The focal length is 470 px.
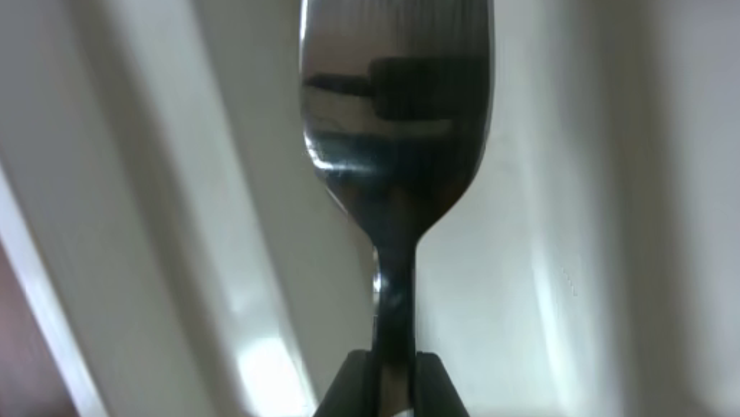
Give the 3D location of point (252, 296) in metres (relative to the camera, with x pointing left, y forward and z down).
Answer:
(0.056, 0.227, 0.042)

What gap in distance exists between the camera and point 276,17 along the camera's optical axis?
17.5cm

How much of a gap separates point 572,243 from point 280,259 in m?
0.124

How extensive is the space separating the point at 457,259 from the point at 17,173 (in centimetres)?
17.7

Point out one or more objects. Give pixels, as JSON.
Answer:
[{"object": "fork", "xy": [394, 91]}]

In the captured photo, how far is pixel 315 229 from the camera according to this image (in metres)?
0.200

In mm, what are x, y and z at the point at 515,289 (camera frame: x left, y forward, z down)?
(-59, 187, 33)

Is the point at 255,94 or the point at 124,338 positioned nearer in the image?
the point at 255,94

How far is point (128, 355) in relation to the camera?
8.53 inches

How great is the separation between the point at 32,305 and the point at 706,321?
266 mm

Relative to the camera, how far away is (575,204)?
6.72 inches

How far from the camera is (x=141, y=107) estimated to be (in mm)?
213

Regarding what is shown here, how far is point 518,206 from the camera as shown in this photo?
0.178 m

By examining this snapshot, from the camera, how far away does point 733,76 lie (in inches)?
5.75

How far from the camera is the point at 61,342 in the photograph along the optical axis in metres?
0.198

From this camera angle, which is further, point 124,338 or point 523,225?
point 124,338

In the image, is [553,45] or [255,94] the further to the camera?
[255,94]

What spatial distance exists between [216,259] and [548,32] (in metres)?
0.174
